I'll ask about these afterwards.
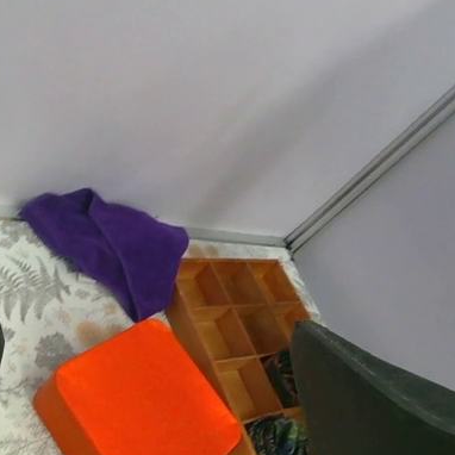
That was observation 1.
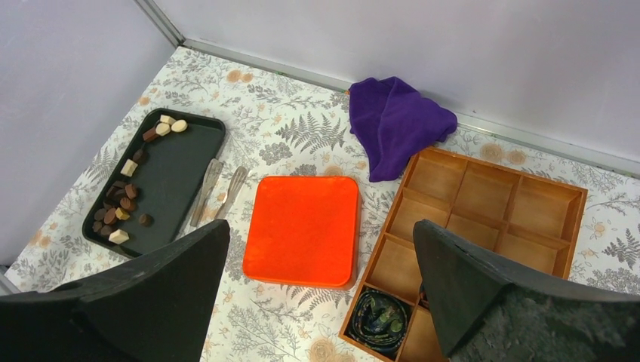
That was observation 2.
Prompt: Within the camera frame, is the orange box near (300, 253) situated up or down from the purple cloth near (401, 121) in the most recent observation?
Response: down

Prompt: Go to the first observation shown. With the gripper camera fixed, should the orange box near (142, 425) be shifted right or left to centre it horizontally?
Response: right

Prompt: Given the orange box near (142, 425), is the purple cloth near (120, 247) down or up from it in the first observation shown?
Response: up

